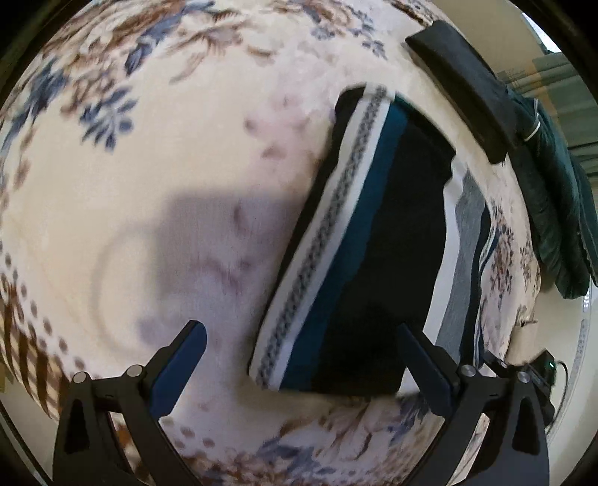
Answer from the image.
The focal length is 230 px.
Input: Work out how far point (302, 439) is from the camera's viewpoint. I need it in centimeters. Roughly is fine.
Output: 15 centimeters
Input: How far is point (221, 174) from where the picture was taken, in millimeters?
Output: 146 millimeters
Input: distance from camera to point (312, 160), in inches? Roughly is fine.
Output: 7 inches
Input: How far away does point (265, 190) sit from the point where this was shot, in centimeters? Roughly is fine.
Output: 16 centimeters
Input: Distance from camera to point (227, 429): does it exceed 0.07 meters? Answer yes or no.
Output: yes
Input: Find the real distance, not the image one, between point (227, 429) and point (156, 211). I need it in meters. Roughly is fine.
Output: 0.17 meters
